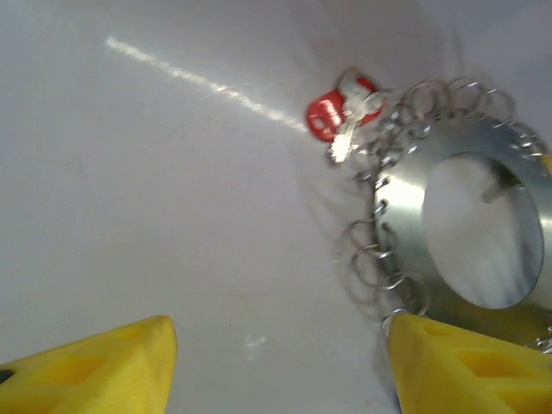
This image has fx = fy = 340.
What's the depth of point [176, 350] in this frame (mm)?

96 mm

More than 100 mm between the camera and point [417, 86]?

yes

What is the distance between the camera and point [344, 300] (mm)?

151 mm

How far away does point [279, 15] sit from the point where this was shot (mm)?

159 mm

